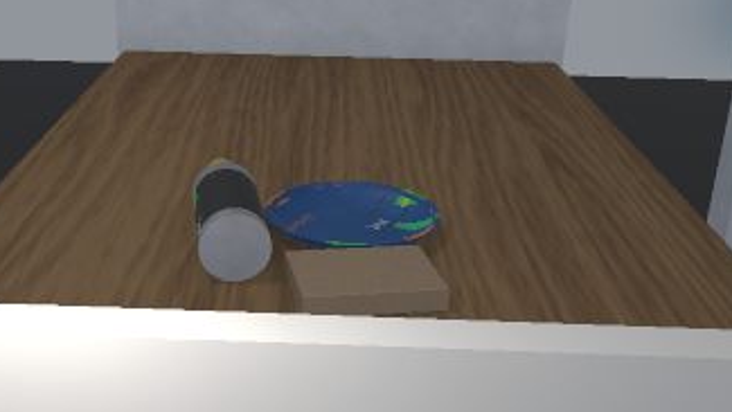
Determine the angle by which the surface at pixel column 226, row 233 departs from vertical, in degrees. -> 1
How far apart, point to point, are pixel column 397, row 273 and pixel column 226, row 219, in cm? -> 15
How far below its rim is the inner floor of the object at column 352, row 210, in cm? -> 2
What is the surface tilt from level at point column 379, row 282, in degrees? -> 2
